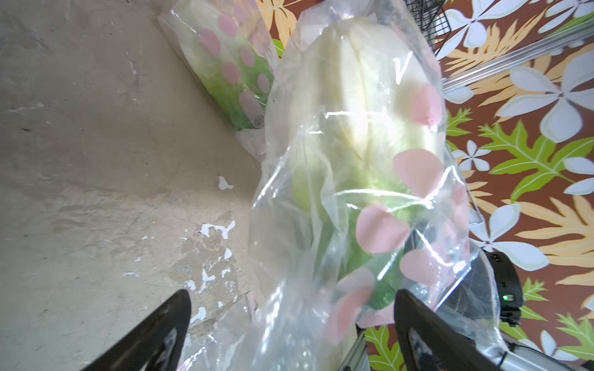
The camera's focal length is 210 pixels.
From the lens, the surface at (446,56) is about 0.632 metres away.
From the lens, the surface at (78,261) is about 0.168 metres away.
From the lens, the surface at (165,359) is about 0.079 metres away.
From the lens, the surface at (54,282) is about 0.155 metres away.
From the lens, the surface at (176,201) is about 0.250 metres away.
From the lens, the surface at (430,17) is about 0.480 metres away.
